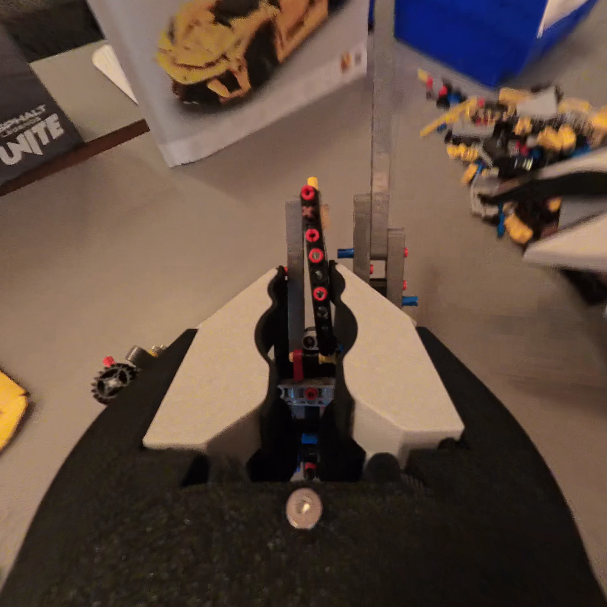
Please tell me whether point <274, 174> or point <0, 383> is farther from the camera. -> point <274, 174>
Please tell me whether point <246, 159> or point <573, 480> is farther from the camera. -> point <246, 159>
Please tell me whether point <347, 183> or point <454, 358> is farther from the camera. -> point <347, 183>
Camera distance of point <521, 313> (m)? -> 0.241
Distance of point <274, 174> relative to point <347, 183> (m)? -> 0.071
